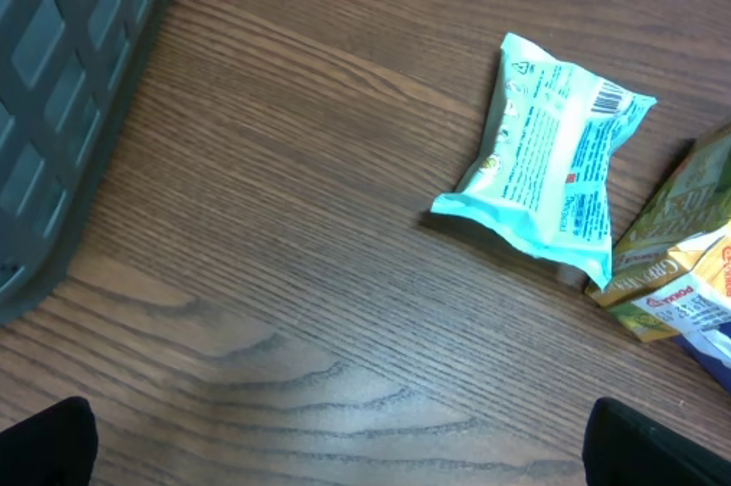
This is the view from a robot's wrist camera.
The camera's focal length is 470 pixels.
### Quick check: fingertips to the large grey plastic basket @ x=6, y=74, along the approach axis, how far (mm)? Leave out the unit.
60

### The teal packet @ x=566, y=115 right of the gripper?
yep

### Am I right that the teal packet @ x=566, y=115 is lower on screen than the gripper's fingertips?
nope

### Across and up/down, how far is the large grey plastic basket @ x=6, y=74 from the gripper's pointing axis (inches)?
3.4 to the left and 2.5 up

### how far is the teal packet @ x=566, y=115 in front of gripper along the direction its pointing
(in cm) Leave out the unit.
17.2

